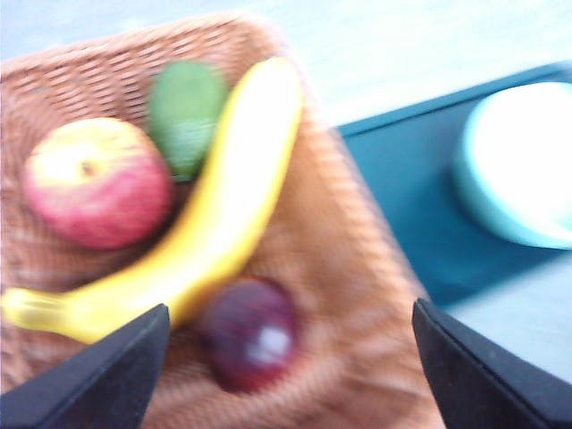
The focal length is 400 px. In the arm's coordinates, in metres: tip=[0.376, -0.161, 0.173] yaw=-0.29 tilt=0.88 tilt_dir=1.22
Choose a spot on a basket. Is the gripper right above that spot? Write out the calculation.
Basket: pixel (357, 296)
Where the gripper would land: (282, 363)
Offset right in the picture ≈ 0.044 m
Offset up in the picture ≈ 0.040 m
Picture right, in the arm's axes = (cos(yaw), sin(yaw)) = (cos(-0.29), sin(-0.29)) = (0.958, -0.286)
Picture up, in the arm's axes = (-sin(yaw), cos(yaw)) = (0.286, 0.958)
Move = offset right × picture right + offset up × picture up = 0.044 × (0.958, -0.286) + 0.040 × (0.286, 0.958) = (0.054, 0.026) m
New position = tip + move = (0.376, -0.161) + (0.054, 0.026) = (0.430, -0.135) m
Distance to move = √(0.054² + 0.026²) = 0.060 m
Lined up (within 0.02 m)? 0.060 ≥ 0.02, so no
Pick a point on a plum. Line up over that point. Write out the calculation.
Plum: pixel (251, 333)
Where the gripper would land: (282, 363)
Offset right in the picture ≈ -0.015 m
Offset up in the picture ≈ 0.011 m
Picture right, in the arm's axes = (cos(yaw), sin(yaw)) = (cos(-0.29), sin(-0.29)) = (0.958, -0.286)
Picture up, in the arm's axes = (-sin(yaw), cos(yaw)) = (0.286, 0.958)
Move = offset right × picture right + offset up × picture up = -0.015 × (0.958, -0.286) + 0.011 × (0.286, 0.958) = (-0.011, 0.015) m
New position = tip + move = (0.376, -0.161) + (-0.011, 0.015) = (0.365, -0.146) m
Distance to move = √((-0.011)² + 0.015²) = 0.019 m
Lined up before the move (within 0.02 m)? 0.019 < 0.02, so yes
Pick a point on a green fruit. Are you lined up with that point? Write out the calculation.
Green fruit: pixel (186, 115)
Where the gripper would land: (282, 363)
Offset right in the picture ≈ -0.061 m
Offset up in the picture ≈ 0.141 m
Picture right, in the arm's axes = (cos(yaw), sin(yaw)) = (cos(-0.29), sin(-0.29)) = (0.958, -0.286)
Picture up, in the arm's axes = (-sin(yaw), cos(yaw)) = (0.286, 0.958)
Move = offset right × picture right + offset up × picture up = -0.061 × (0.958, -0.286) + 0.141 × (0.286, 0.958) = (-0.018, 0.153) m
New position = tip + move = (0.376, -0.161) + (-0.018, 0.153) = (0.358, -0.008) m
Distance to move = √((-0.018)² + 0.153²) = 0.154 m
Lined up (within 0.02 m)? 0.154 ≥ 0.02, so no
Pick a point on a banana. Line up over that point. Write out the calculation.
Banana: pixel (215, 215)
Where the gripper would land: (282, 363)
Offset right in the picture ≈ -0.038 m
Offset up in the picture ≈ 0.079 m
Picture right, in the arm's axes = (cos(yaw), sin(yaw)) = (cos(-0.29), sin(-0.29)) = (0.958, -0.286)
Picture up, in the arm's axes = (-sin(yaw), cos(yaw)) = (0.286, 0.958)
Move = offset right × picture right + offset up × picture up = -0.038 × (0.958, -0.286) + 0.079 × (0.286, 0.958) = (-0.014, 0.087) m
New position = tip + move = (0.376, -0.161) + (-0.014, 0.087) = (0.362, -0.074) m
Distance to move = √((-0.014)² + 0.087²) = 0.088 m
Lined up before the move (within 0.02 m)? 0.088 ≥ 0.02, so no
